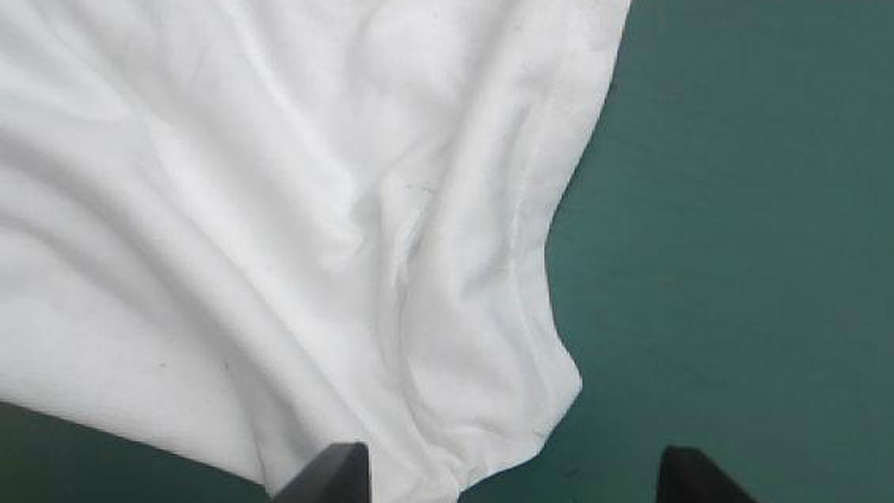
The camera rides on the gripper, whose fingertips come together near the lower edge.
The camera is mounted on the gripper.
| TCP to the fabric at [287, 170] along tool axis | 206mm. |
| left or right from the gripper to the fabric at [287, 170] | Left. |
